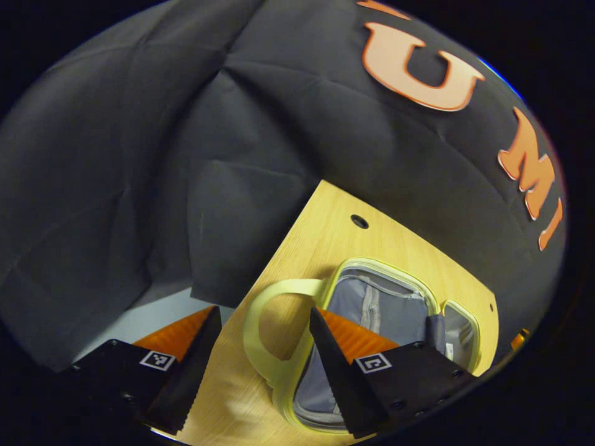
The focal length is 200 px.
Which one is more distant from the lens: the spot at x=294, y=250 or the spot at x=272, y=86?
spot at x=272, y=86
Depth of the spot at x=410, y=110 from the viewer in millimeters? Digits only.
377
What's the straight distance from the spot at x=260, y=125 over to the spot at x=348, y=205 in millimeters? Digits only.
360
i need the depth for the spot at x=348, y=205
Use millimeters. Digits only.
546
Determine whether the spot at x=260, y=125 or the spot at x=218, y=222 is closer to the camera.
spot at x=260, y=125
depth from camera for the spot at x=345, y=165
Use millimeters. Digits only.
566
